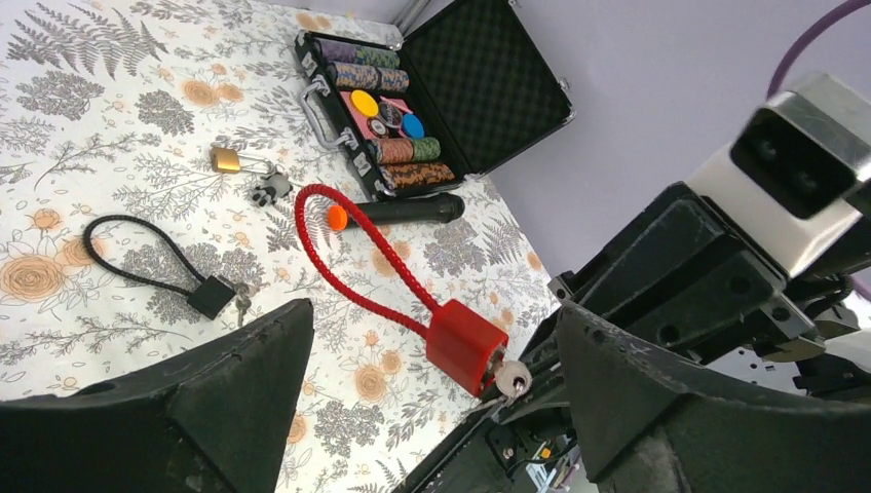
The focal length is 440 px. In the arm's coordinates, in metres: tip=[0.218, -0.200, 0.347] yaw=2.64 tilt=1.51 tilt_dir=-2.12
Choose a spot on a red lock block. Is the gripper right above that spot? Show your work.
Red lock block: pixel (463, 339)
Where the gripper would land: (177, 459)
Error right in the picture ≈ 0.033 m
Error up in the picture ≈ 0.004 m
Picture right, in the arm's axes = (cos(yaw), sin(yaw)) = (cos(2.64), sin(2.64)) = (-0.877, 0.481)
Picture up, in the arm's axes = (-sin(yaw), cos(yaw)) = (-0.481, -0.877)
Move = error right · picture right + error up · picture up = 0.033 · (-0.877, 0.481) + 0.004 · (-0.481, -0.877) = (-0.031, 0.012) m
Target = tip + move = (0.218, -0.200) + (-0.031, 0.012) = (0.187, -0.188) m
Distance to move = √((-0.031)² + 0.012²) = 0.033 m
Lined up (within 0.02 m)? 0.033 ≥ 0.02, so no
